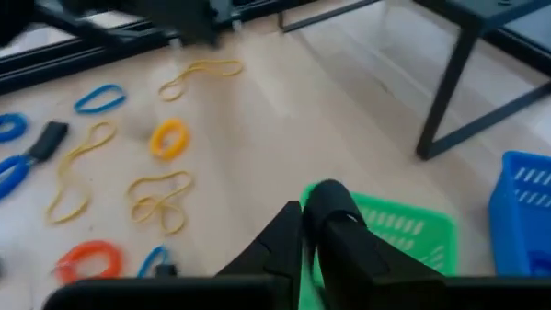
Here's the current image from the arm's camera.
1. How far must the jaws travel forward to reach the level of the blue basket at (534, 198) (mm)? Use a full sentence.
The fingertips would come level with the blue basket at (534, 198) after a forward move of 144 millimetres.
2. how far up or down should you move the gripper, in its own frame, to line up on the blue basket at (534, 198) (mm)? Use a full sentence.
The up/down move of the end effector in its own frame that lines it up with the blue basket at (534, 198) is 67 millimetres down.
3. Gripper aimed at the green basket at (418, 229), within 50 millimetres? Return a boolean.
false
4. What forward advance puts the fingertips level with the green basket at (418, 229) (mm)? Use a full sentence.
For the fingertips to be even with the green basket at (418, 229), the arm must advance 105 millimetres.
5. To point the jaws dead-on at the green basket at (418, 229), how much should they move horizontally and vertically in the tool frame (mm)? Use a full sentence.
The sideways and vertical offset from the gripper's axis to the green basket at (418, 229) is 95 millimetres to the right and 74 millimetres down.
